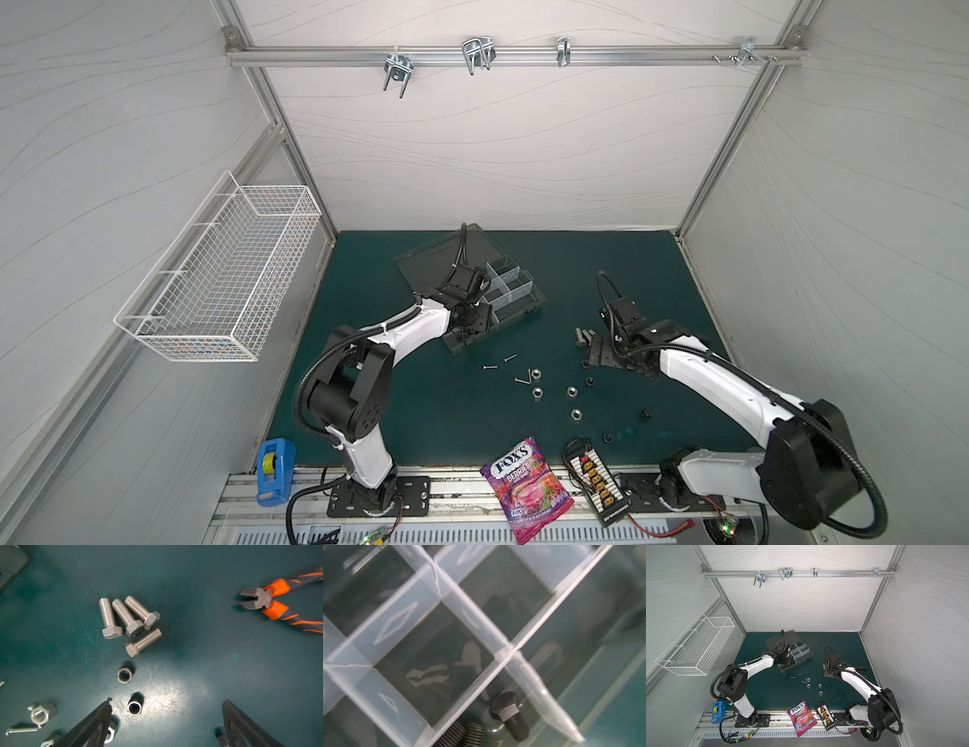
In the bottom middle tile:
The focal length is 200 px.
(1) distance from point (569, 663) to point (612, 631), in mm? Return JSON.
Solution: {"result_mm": 47}
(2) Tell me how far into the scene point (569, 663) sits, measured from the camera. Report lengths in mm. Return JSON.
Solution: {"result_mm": 165}
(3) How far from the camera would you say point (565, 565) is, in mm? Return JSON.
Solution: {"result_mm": 141}
